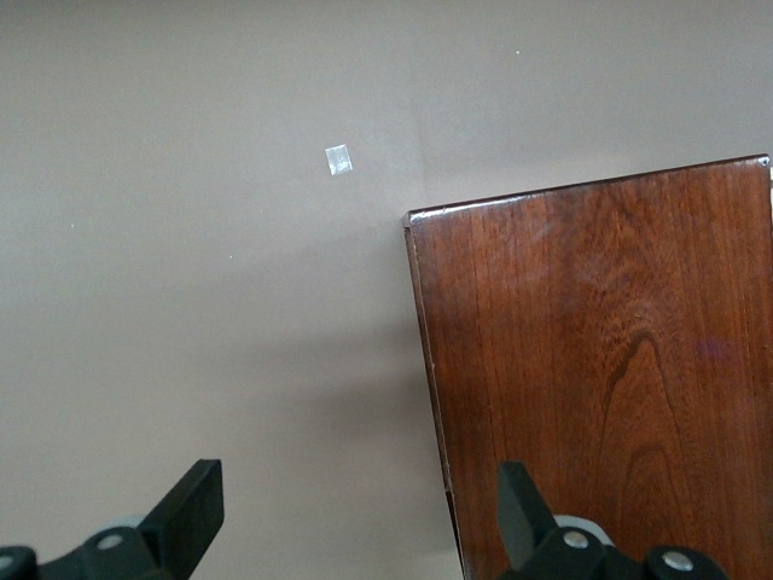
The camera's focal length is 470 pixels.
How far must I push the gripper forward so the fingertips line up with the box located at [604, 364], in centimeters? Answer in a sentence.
Measured along the approach axis, the fingertips are short of the box located at [604, 364] by 18.2 centimeters.
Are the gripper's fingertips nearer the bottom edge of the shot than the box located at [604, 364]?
Yes.
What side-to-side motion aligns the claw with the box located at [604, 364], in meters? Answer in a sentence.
The sideways correction needed to align the end effector with the box located at [604, 364] is 0.169 meters to the right.
